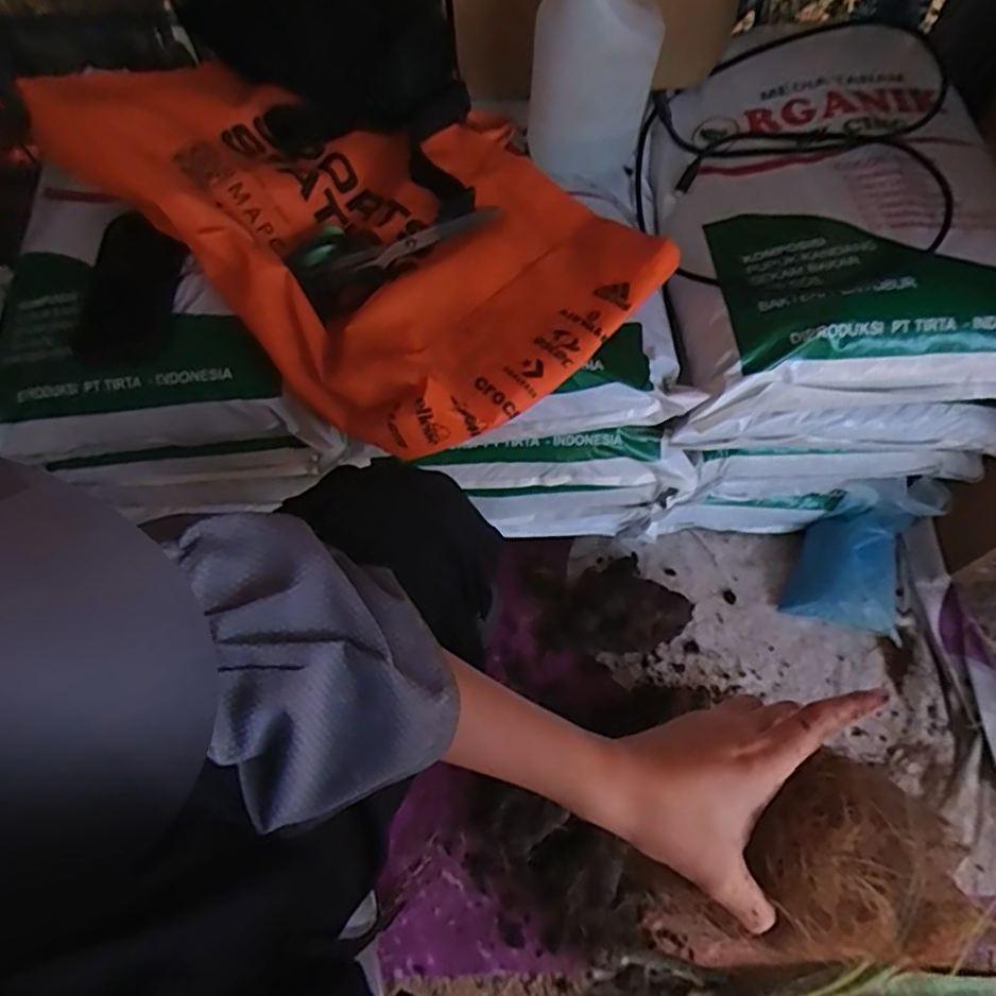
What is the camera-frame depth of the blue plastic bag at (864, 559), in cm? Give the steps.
Edge pixels: (892, 481), (837, 624)
Actual size across the view ≈ 17.5 cm
Size in pixels = sqrt((892 - 837)^2 + (624 - 481)^2) = 153 px
Focal length ≈ 670 px
Depth = focal length * actual size / size in pixels = 670 * 17.5 / 153 = 76.6 cm
